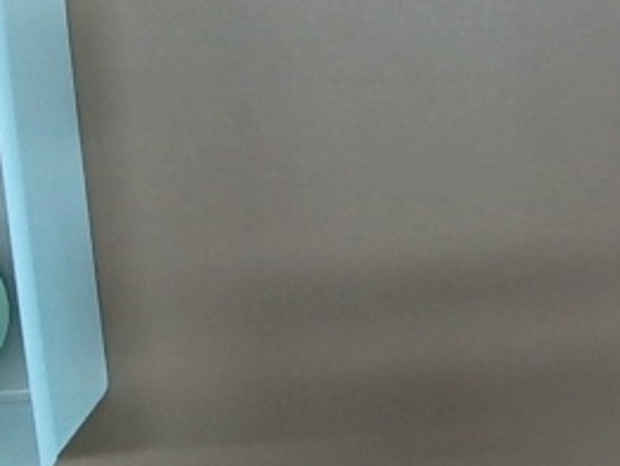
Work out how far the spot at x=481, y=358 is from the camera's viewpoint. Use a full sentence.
The camera is separated from the spot at x=481, y=358 by 55.4 centimetres.
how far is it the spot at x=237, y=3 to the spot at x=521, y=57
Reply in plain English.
Straight-line distance, the spot at x=237, y=3 to the spot at x=521, y=57: 16.8 centimetres.
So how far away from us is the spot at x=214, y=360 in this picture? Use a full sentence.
The spot at x=214, y=360 has a depth from the camera of 58.2 centimetres.
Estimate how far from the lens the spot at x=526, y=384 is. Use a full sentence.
The spot at x=526, y=384 lies at roughly 55.2 centimetres from the camera.
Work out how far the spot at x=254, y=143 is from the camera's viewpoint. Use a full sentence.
From where the picture was taken, the spot at x=254, y=143 is about 55.3 centimetres away.
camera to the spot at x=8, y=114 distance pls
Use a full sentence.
The z-distance from the camera to the spot at x=8, y=114 is 47.4 centimetres.
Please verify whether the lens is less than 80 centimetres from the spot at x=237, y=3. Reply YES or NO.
YES.
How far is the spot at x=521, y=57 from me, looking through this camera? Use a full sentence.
Measured from the camera, the spot at x=521, y=57 is 51.6 centimetres away.
